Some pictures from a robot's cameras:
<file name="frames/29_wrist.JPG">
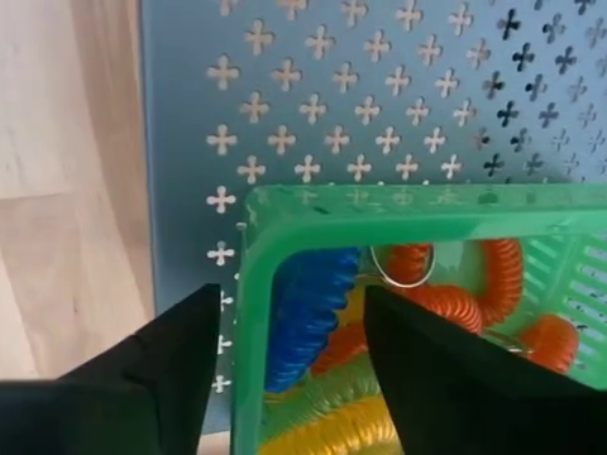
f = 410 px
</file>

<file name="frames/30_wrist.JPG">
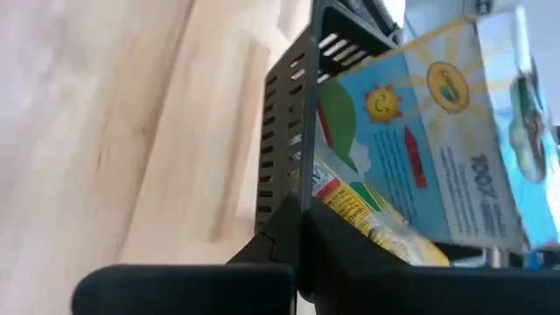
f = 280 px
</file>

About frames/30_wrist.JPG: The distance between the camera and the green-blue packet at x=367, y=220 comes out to 117 mm.
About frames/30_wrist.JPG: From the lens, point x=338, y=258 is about 63 mm away.
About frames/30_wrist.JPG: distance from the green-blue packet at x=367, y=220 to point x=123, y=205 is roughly 162 mm
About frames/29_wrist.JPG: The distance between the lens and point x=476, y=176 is 133 mm.
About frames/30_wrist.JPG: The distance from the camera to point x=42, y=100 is 161 mm.
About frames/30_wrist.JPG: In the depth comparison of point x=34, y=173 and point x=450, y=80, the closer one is point x=450, y=80.
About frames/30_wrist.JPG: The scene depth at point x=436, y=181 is 118 mm.
